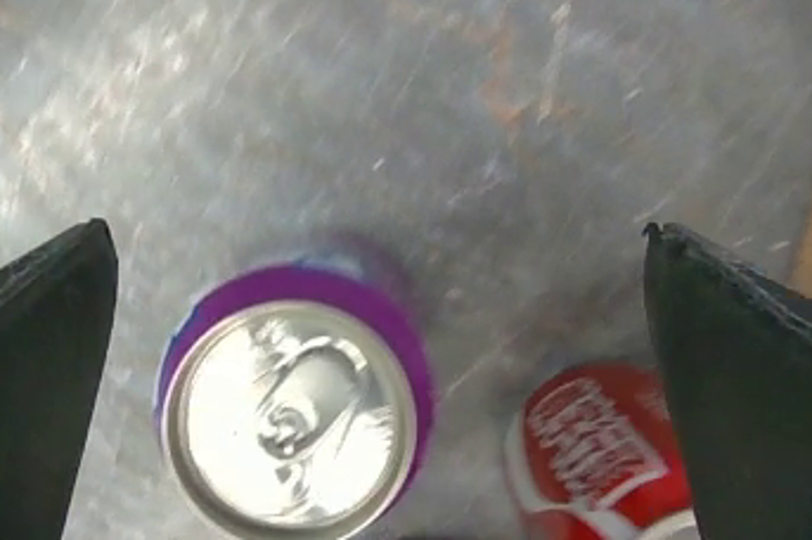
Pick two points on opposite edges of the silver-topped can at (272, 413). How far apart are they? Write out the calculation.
Physical size ≈ 6.0 cm
Opposite edges: (165, 448), (426, 363)
Size in pixels = √((426 − 165)² + (448 − 363)²) = 274 px
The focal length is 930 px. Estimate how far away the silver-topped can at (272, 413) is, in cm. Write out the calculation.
Depth = focal length × physical size / size in pixels = 930 × 6.0 / 274 = 20.4 cm
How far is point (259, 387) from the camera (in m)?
0.198
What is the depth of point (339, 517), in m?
0.199
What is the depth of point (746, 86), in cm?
31.2
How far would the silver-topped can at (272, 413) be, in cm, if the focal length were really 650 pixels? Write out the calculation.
Depth = focal length × physical size / size in pixels = 650 × 6.0 / 274 = 14.2 cm
